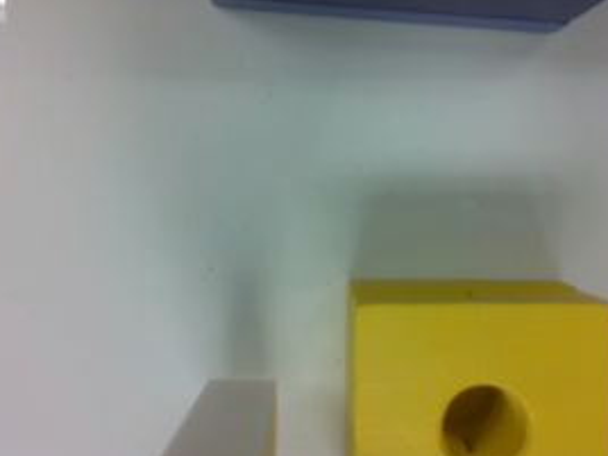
Seen from the camera, pixel x=107, y=420 lies at a depth of 0.166 m.
From pixel x=255, y=110 to pixel x=139, y=5 it is 0.035 m.
The photo places pixel x=21, y=348 at a depth of 0.165 m.
The vector from pixel x=103, y=169 to pixel x=266, y=223 has a length of 0.040 m.
